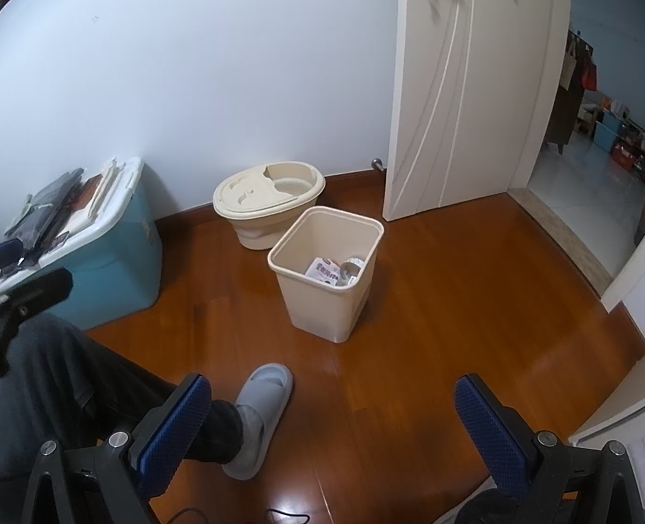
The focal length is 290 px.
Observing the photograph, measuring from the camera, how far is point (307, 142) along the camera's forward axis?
3.469ft

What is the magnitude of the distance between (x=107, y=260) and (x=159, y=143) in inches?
17.78

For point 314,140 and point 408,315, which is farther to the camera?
point 314,140

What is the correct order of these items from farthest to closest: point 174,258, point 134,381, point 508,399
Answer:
point 174,258, point 508,399, point 134,381

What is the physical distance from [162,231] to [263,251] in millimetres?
482

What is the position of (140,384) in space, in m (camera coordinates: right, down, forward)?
(-0.269, 0.171, 0.340)

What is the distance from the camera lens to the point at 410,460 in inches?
20.79

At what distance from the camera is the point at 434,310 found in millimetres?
816

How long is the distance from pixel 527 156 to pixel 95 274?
1806 millimetres

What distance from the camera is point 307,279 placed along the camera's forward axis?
604mm

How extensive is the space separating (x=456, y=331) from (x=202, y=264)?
86.1 centimetres

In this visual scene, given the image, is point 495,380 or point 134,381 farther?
point 495,380

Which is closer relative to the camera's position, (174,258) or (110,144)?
(110,144)

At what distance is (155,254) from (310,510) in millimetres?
920

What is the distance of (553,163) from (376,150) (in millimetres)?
1556

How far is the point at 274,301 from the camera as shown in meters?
0.86

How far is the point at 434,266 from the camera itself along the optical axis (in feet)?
3.08

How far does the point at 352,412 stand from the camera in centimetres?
62.2

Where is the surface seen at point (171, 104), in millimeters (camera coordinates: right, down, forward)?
(-500, -535, 776)

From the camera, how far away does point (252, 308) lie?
0.85 meters

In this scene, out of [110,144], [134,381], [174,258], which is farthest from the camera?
[174,258]

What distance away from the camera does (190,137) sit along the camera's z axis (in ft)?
2.91

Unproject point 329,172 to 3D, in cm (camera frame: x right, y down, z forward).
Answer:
(2.6, -37.2, 118.3)
